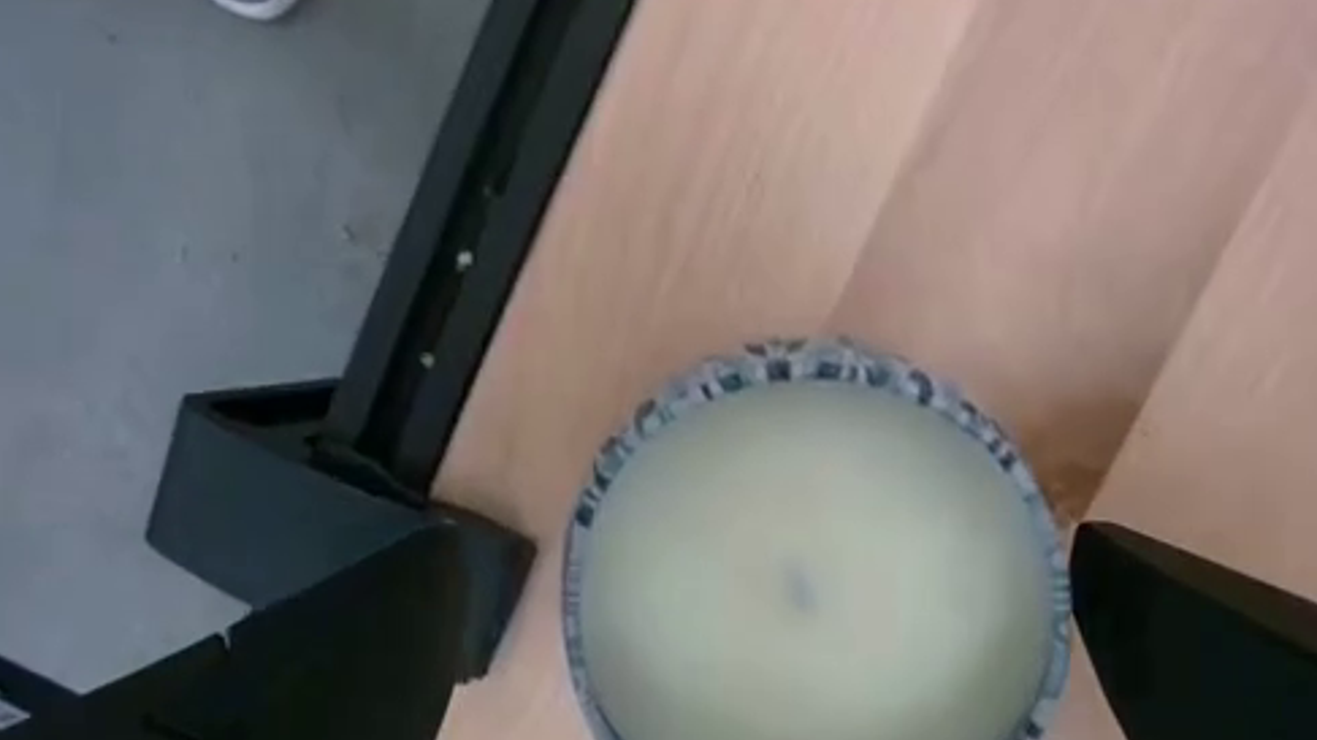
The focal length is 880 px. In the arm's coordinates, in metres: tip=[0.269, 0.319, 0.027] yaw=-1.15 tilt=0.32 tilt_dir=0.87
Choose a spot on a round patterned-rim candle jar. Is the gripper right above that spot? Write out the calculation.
Round patterned-rim candle jar: at (817, 608)
Where the gripper would land: (769, 557)
Offset right in the image ≈ 0.006 m
Offset up in the image ≈ -0.005 m
Image right, in the arm's axes = (cos(yaw), sin(yaw)) = (cos(-1.15), sin(-1.15)) = (0.408, -0.913)
Image up, in the arm's axes = (-sin(yaw), cos(yaw)) = (0.913, 0.408)
Move = offset right × image right + offset up × image up = 0.006 × (0.408, -0.913) + (-0.005) × (0.913, 0.408) = (-0.002, -0.008) m
Target = tip + move = (0.269, 0.319) + (-0.002, -0.008) = (0.267, 0.311) m
Length of the move = √((-0.002)² + (-0.008)²) = 0.008 m
Lined up (within 0.02 m)? 0.008 < 0.02, so yes
